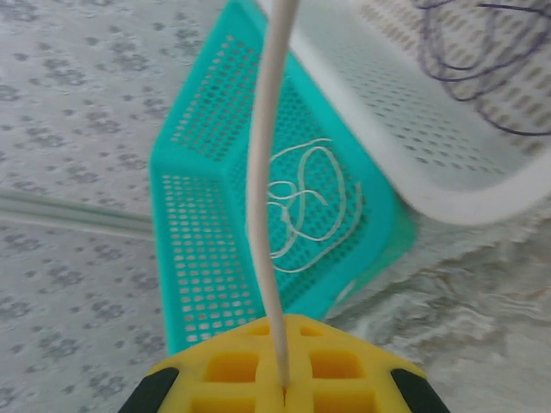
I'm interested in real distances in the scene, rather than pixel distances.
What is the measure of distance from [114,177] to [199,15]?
12.37 inches

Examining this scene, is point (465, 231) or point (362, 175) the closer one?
point (362, 175)

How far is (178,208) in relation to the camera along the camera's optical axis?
43.4 cm

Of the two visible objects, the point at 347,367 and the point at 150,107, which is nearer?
the point at 347,367

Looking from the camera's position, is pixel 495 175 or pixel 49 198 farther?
pixel 49 198

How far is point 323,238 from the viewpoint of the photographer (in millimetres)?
327

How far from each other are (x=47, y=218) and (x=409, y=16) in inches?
24.39

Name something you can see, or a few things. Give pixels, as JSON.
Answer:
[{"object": "white cable", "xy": [263, 171]}]

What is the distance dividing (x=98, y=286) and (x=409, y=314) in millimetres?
513

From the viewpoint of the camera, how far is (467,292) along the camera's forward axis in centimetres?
22.7

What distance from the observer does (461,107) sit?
245mm

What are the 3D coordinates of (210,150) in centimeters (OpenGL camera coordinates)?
(-10.1, 8.3, -49.2)

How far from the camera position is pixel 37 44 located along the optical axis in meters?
0.414

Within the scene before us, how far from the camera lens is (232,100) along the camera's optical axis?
1.464 feet

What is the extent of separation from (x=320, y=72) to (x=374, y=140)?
0.245 ft

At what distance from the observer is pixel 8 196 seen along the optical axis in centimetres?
54.5

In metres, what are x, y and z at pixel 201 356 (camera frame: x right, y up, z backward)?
(-0.016, -0.030, -0.067)

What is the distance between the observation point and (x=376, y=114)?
197mm
